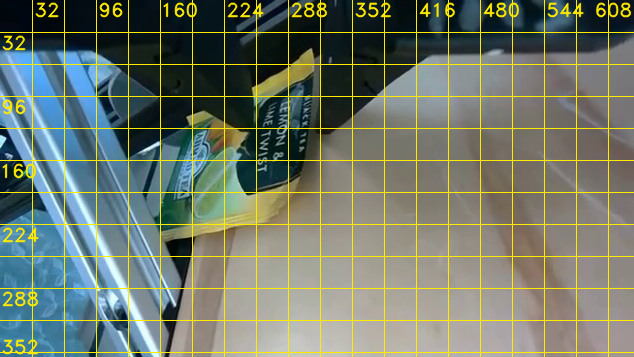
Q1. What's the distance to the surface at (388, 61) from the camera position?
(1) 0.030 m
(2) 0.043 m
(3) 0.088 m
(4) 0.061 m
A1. 4

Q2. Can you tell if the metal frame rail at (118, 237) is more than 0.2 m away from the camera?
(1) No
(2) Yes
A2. 1

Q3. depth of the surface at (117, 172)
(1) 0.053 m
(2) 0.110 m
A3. 2

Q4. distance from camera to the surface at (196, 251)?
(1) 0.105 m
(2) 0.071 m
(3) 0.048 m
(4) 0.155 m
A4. 1

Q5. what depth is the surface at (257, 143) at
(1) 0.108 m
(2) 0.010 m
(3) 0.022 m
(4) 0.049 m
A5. 1

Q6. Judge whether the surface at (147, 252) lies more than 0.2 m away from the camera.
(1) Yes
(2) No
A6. 2

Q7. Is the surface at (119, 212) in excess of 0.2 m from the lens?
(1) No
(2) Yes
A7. 1

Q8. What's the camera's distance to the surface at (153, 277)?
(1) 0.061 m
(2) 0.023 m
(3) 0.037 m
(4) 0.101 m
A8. 4

